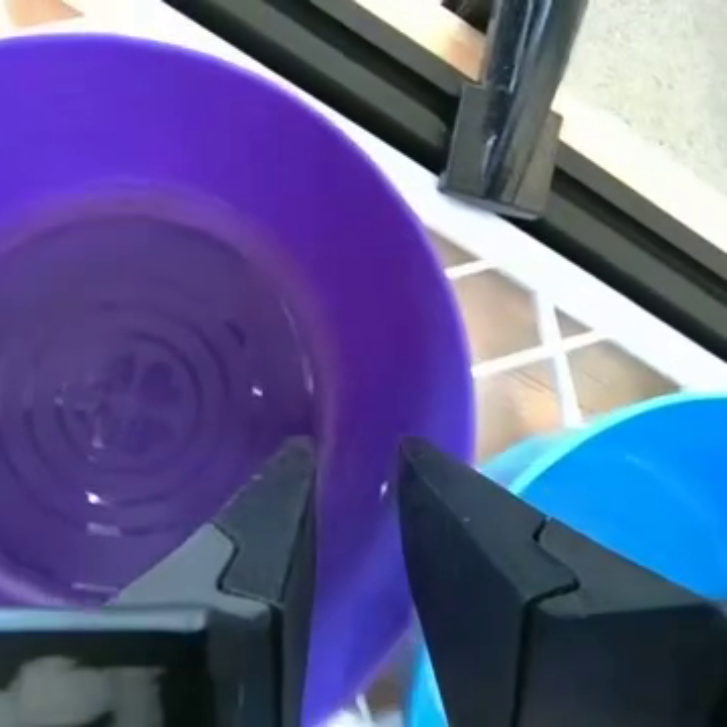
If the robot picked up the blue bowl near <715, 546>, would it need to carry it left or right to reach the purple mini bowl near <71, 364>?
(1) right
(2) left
(2)
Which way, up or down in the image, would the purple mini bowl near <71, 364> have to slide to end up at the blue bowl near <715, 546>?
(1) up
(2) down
(2)
